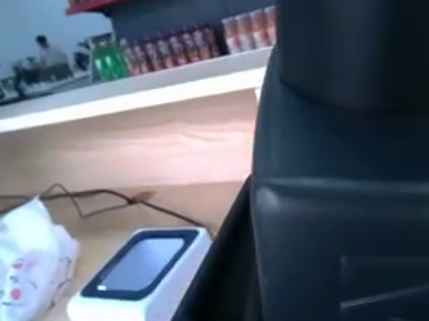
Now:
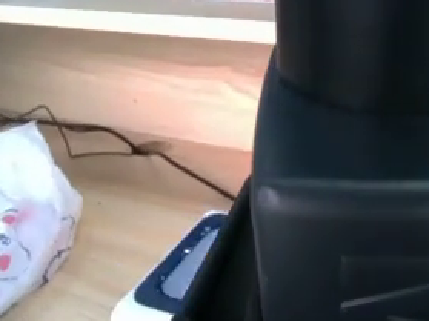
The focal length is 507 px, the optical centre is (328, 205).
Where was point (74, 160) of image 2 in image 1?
[84, 219]
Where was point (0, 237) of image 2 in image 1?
[11, 277]
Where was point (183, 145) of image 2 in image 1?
[166, 189]
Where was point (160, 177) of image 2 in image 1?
[148, 219]
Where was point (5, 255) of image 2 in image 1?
[16, 289]
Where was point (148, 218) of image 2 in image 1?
hidden
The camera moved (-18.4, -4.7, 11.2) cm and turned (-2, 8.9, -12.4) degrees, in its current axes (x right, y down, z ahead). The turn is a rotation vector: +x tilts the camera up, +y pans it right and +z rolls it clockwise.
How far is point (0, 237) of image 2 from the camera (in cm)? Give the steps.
Match in image 1: (11, 277)
Lens distortion: small
Without the rotation = (11, 277) rotated by (2, -8.9, 12.4) degrees = (-118, 180)
Parallax in x = -118 - 0 = -118 px
Pixels from centre = -118 - 328 = -446 px
Depth = (focal length × move right - pixels from centre × move ahead) / parallax = (507 × (-18.4) - (-446) × 11.2) / (-118) = (-9328.8 - (-4995.2)) / (-118) = -4333.6 / (-118) = 36.7 cm
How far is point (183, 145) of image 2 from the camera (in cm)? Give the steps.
Match in image 1: (166, 189)
Lens distortion: small
Without the rotation = (166, 189) rotated by (2, -8.9, 12.4) degrees = (84, 124)
Parallax in x = 84 - 183 = -99 px
Pixels from centre = 84 - 328 = -244 px
Depth = (focal length × move right - pixels from centre × move ahead) / parallax = (507 × (-18.4) - (-244) × 11.2) / (-99) = (-9328.8 - (-2732.8)) / (-99) = -6596 / (-99) = 66.6 cm
